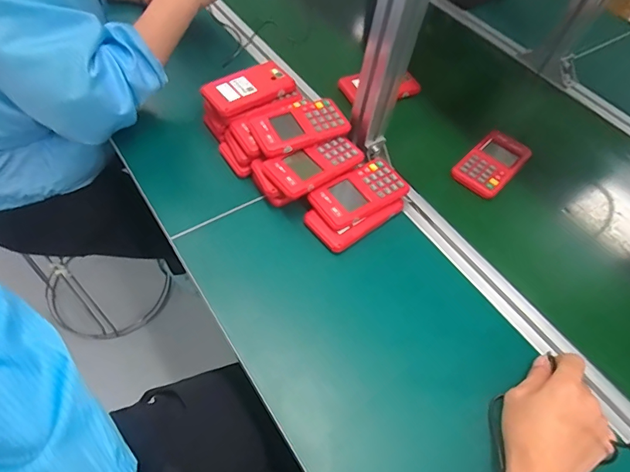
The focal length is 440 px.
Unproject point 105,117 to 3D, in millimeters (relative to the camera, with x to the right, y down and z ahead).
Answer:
(-281, -159, 563)

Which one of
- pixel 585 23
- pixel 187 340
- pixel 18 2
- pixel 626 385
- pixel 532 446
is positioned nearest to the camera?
pixel 532 446

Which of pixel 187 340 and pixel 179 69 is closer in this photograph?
pixel 179 69

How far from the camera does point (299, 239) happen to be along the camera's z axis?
56.8 centimetres

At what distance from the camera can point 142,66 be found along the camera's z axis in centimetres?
56.5

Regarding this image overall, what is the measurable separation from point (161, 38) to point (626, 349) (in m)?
1.592

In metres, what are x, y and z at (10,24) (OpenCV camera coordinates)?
(-0.341, -0.237, 0.462)

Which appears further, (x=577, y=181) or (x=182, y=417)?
(x=577, y=181)

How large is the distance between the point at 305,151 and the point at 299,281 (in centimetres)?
17.5

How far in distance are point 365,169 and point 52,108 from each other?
0.415 meters

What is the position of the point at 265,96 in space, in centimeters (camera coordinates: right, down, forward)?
(-7.3, -20.3, 62.9)

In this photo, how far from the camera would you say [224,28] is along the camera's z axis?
2.410 ft

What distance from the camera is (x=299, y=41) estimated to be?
1101 millimetres

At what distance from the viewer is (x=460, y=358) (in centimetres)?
48.9

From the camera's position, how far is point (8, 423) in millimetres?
309

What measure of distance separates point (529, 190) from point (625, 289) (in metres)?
0.419

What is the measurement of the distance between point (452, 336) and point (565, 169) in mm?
1307

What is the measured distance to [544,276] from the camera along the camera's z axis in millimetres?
1548

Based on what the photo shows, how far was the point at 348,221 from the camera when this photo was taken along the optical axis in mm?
557

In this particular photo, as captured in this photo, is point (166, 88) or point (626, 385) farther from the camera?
point (626, 385)

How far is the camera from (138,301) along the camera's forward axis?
1.463 meters

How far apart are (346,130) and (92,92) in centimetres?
33.1

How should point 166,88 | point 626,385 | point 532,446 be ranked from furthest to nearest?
1. point 626,385
2. point 166,88
3. point 532,446
